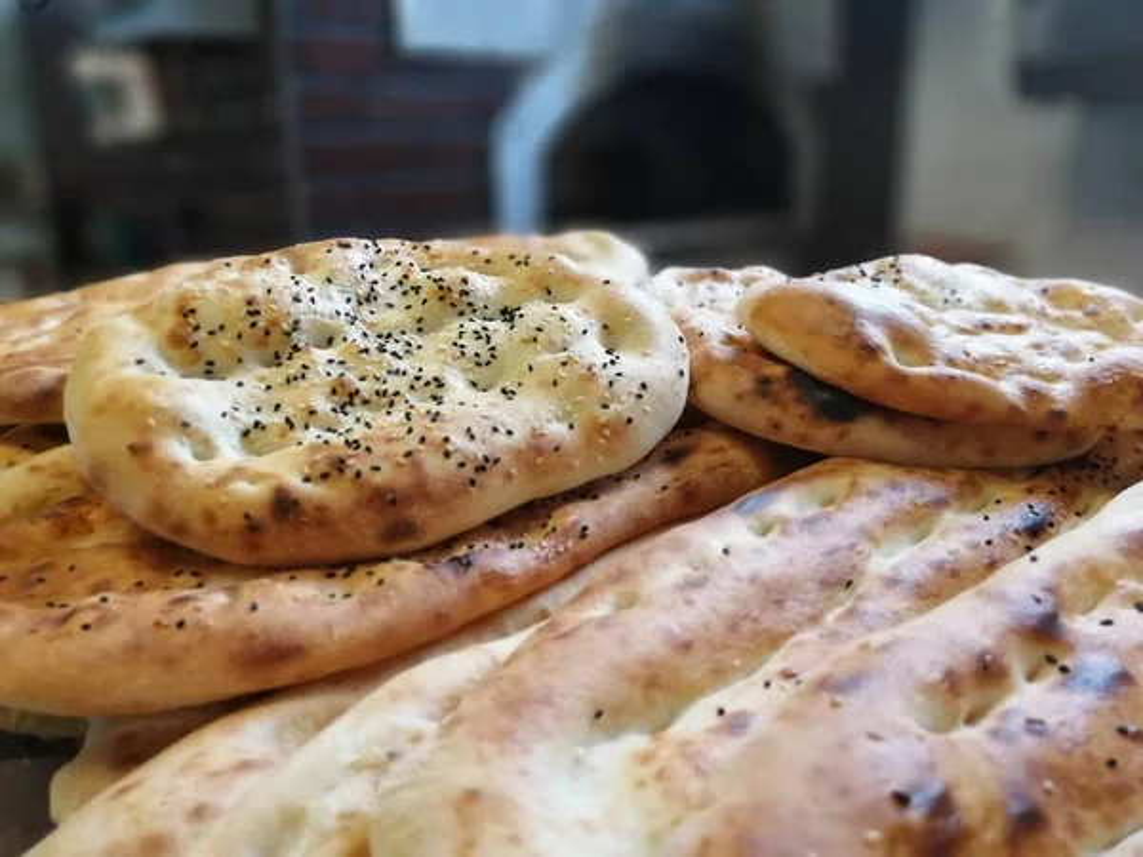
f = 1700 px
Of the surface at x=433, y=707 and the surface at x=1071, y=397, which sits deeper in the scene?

surface at x=1071, y=397

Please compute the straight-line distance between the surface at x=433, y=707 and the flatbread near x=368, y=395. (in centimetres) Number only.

14.4

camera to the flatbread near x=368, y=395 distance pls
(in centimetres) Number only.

64.1

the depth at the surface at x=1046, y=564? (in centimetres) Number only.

58.5

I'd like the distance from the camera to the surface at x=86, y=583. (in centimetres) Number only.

59.2

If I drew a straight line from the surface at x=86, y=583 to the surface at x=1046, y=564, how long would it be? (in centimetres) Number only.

33.2

